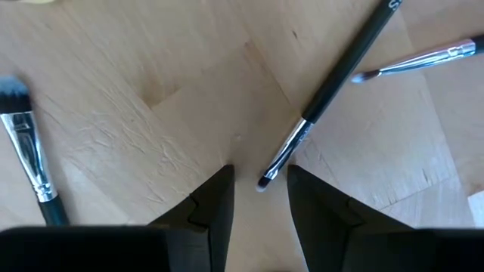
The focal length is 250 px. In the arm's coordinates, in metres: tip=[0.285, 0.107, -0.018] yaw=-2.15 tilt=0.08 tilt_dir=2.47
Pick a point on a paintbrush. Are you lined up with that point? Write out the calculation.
Paintbrush: pixel (16, 106)
Going straight down, the gripper lands at: (264, 175)
Error right in the picture ≈ -0.093 m
Error up in the picture ≈ 0.033 m
Picture right, in the arm's axes = (cos(yaw), sin(yaw)) = (cos(-2.15), sin(-2.15)) = (-0.547, -0.837)
Picture up, in the arm's axes = (-sin(yaw), cos(yaw)) = (0.837, -0.547)
Move = error right * picture right + error up * picture up = -0.093 * (-0.547, -0.837) + 0.033 * (0.837, -0.547) = (0.078, 0.060) m
Target = tip + move = (0.285, 0.107) + (0.078, 0.060) = (0.363, 0.167) m
Length of the move = sqrt(0.078^2 + 0.060^2) = 0.098 m
Lined up (within 0.02 m)? 0.098 >= 0.02, so no
